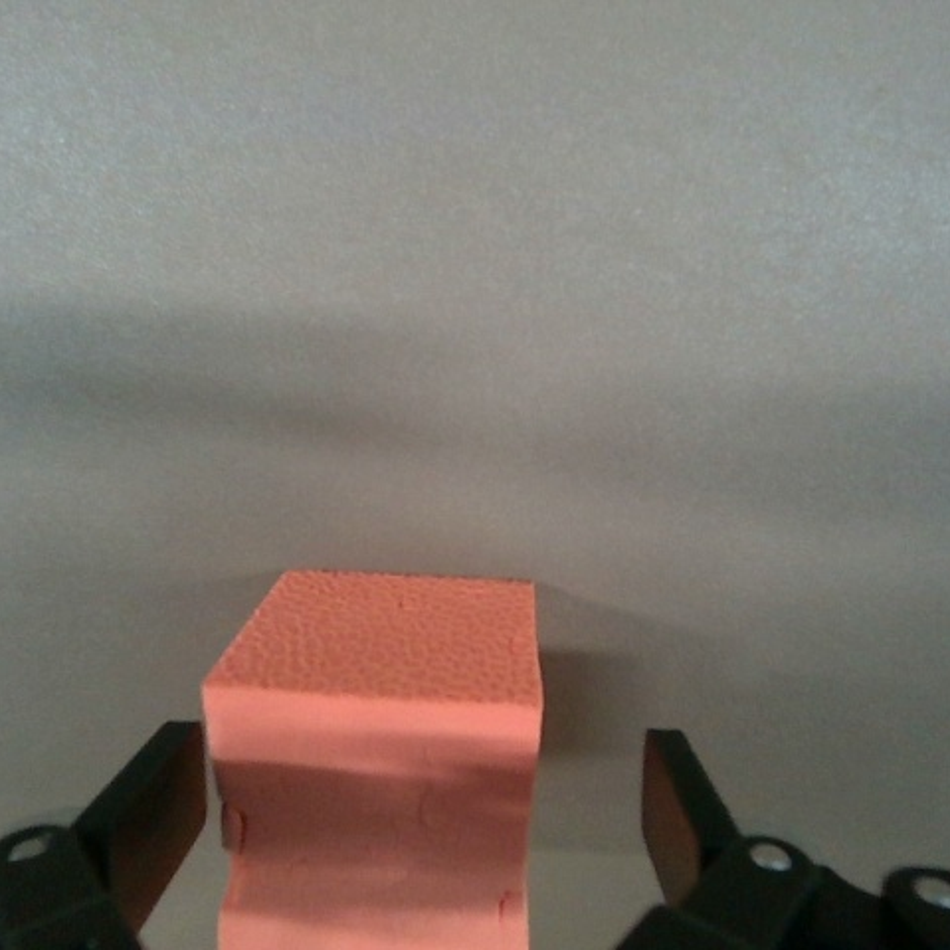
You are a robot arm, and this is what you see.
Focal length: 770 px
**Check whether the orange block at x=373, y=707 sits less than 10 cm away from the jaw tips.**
yep

